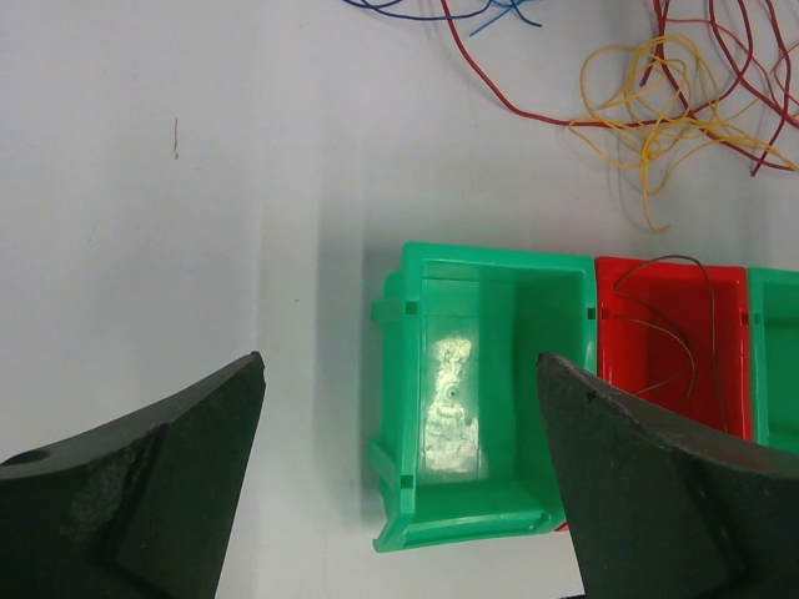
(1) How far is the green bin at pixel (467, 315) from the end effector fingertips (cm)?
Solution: 20.5 cm
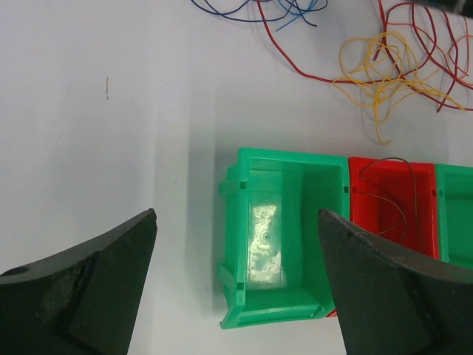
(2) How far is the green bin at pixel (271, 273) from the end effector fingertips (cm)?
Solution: 22.2 cm
